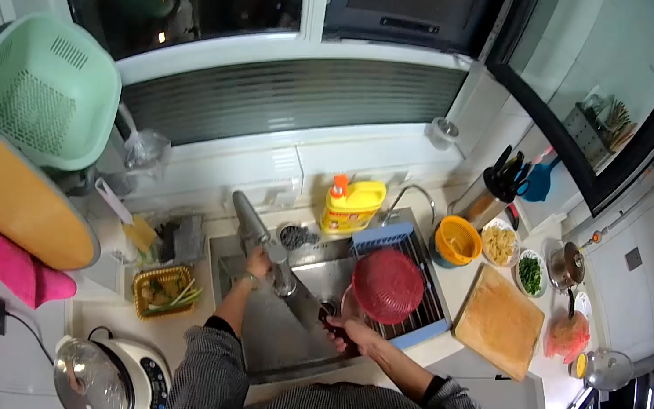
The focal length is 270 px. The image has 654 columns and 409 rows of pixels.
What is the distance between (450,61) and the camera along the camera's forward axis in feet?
2.140

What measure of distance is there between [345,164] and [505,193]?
20.45 inches

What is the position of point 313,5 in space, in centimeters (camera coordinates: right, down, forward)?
(-2.1, -41.0, 44.9)

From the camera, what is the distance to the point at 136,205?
0.668m

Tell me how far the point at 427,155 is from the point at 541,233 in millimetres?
675

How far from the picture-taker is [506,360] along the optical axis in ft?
2.103

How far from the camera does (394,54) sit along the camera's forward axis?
60.1 centimetres

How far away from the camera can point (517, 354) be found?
2.145 ft

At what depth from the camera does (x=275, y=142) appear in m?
0.741

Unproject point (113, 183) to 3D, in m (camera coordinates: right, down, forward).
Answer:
(-0.517, -0.049, 0.506)

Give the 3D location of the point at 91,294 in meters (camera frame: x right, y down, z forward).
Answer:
(-0.680, 0.273, 0.533)

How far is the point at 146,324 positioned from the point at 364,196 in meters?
0.695

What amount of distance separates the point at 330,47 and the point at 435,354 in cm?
87.1

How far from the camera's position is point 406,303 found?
76.1 cm

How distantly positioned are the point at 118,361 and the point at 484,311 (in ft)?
3.457

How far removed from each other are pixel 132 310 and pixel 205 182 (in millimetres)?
434

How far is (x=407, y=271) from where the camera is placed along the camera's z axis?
0.777m

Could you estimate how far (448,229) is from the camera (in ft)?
2.608
